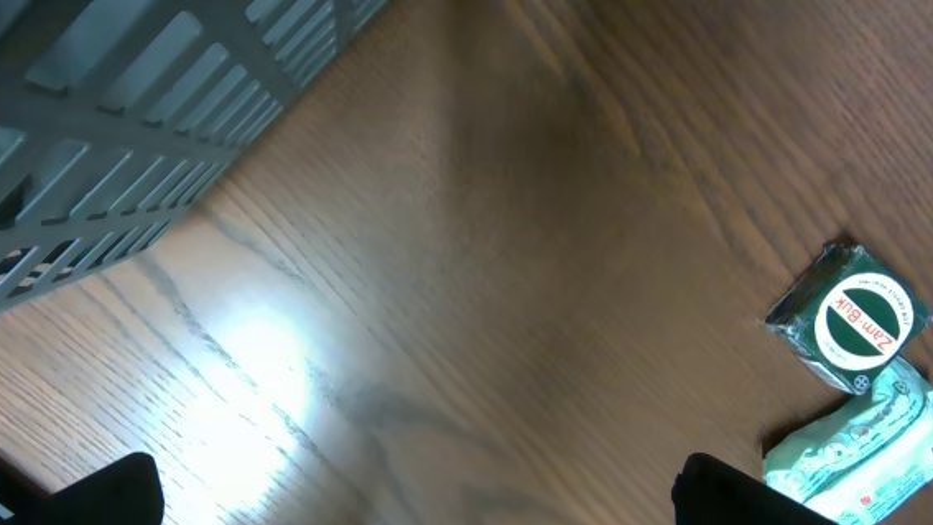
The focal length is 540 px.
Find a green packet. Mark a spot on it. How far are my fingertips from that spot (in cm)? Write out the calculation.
Where the fingertips would meet: pixel (408, 486), depth ≈ 9.5 cm
Green packet: pixel (849, 313), depth ≈ 29.7 cm
Forward = object depth - fingertip depth = 29.7 - 9.5 = 20.2 cm
Right of the fingertips ≈ 24.6 cm
Down from the fingertips ≈ -2.5 cm
Distance = sqrt(forward^2 + right^2 + down^2) = sqrt(20.2^2 + 24.6^2 + (-2.5)^2) = 31.9 cm
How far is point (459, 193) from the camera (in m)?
0.302
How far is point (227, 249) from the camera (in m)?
0.301
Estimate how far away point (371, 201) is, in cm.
30.1
